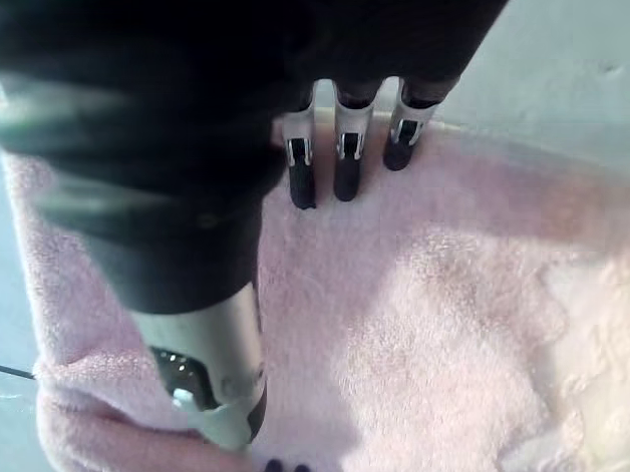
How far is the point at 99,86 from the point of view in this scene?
0.037 meters

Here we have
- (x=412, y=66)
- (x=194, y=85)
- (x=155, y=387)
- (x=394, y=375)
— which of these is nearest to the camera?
(x=194, y=85)

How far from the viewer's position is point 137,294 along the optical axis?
0.061m

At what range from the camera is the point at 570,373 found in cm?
19.2

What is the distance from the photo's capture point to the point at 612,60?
0.514ft

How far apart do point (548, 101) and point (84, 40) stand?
0.666 feet

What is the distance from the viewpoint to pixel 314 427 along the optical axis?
197 millimetres

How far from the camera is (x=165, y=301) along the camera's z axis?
0.208 ft

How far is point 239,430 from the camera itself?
89 millimetres

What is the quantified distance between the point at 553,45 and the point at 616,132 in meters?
0.058

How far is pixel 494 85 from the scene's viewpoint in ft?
0.536

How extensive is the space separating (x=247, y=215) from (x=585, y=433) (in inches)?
10.49

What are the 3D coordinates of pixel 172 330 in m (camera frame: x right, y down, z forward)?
(-0.032, 0.021, 0.066)

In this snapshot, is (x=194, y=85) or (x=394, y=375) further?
(x=394, y=375)

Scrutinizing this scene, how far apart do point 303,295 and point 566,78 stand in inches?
7.06

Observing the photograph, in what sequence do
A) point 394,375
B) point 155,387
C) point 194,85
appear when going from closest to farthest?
point 194,85
point 155,387
point 394,375

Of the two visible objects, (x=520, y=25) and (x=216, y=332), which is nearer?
(x=216, y=332)

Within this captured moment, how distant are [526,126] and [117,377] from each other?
25.0 centimetres

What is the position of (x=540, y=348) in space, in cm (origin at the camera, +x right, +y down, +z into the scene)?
(13.7, 6.9, 18.6)

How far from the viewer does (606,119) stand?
6.41 inches

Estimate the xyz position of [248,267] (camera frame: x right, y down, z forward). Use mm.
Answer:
(-17, 8, 78)

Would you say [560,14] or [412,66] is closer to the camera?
[412,66]

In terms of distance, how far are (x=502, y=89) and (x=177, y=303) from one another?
186 millimetres
